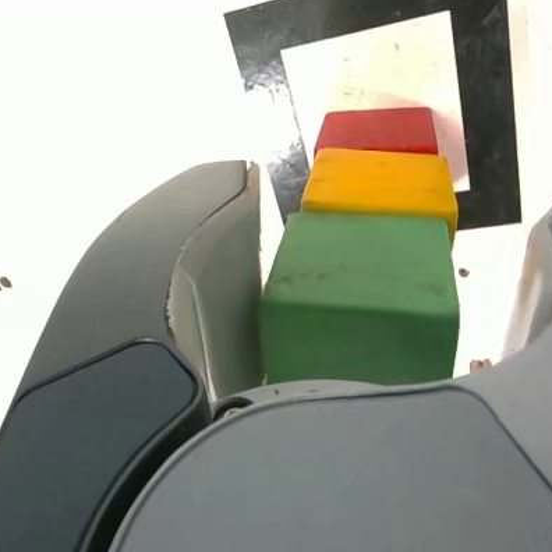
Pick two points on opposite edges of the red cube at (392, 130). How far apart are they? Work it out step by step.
Physical size ≈ 4.0 cm
Edges: (321, 130), (435, 130)
Size in the image = 435 − 321 = 114 px
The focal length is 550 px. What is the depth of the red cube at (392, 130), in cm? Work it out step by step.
Depth = focal length × physical size ÷ size in the image = 550 × 4.0 ÷ 114 = 19.3 cm
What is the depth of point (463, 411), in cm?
5.7
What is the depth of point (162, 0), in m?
0.206
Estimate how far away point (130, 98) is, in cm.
22.9
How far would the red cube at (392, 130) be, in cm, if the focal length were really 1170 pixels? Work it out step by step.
Depth = focal length × physical size ÷ size in the image = 1170 × 4.0 ÷ 114 = 41.1 cm
